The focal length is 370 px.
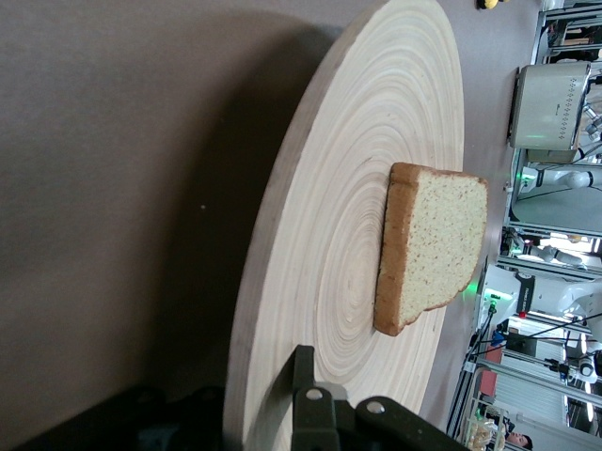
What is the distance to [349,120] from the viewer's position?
160mm

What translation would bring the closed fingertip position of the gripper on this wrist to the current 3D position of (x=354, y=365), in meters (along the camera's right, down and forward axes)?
(0.041, 0.021, 0.060)

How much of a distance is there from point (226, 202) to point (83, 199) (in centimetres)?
5.3

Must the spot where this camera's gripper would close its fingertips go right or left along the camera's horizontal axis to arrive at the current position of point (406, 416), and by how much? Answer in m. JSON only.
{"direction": "right", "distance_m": 0.040}

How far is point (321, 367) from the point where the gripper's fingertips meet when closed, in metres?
0.030

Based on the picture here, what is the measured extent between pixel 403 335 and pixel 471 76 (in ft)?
1.271

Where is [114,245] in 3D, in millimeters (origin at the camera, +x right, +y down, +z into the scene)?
(-51, 4, 98)

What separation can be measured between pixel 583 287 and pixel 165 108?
1.314 m

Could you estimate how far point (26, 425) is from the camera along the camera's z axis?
88mm

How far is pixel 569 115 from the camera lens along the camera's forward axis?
1.024 m

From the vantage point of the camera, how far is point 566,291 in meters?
1.074

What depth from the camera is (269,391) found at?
112 mm

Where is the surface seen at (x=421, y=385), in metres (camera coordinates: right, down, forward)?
(0.104, 0.138, 0.320)

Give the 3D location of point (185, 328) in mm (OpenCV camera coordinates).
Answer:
(-42, 35, 128)

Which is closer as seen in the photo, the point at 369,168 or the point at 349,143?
the point at 349,143

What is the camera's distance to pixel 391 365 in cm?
27.0

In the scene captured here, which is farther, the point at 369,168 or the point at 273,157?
the point at 369,168

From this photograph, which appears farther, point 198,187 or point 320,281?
point 320,281

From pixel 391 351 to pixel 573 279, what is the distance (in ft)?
3.673

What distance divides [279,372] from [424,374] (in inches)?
9.79

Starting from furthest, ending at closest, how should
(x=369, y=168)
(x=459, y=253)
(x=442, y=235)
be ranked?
(x=459, y=253) > (x=442, y=235) > (x=369, y=168)

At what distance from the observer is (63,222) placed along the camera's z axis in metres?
0.086

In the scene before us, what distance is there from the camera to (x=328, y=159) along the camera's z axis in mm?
147

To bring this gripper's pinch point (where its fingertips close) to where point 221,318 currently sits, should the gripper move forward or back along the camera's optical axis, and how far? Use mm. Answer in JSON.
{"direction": "back", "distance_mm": 20}

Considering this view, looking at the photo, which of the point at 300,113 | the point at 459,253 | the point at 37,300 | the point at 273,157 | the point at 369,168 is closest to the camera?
the point at 37,300

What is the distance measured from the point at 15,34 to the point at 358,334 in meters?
0.203

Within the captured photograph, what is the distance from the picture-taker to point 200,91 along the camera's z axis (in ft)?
0.382
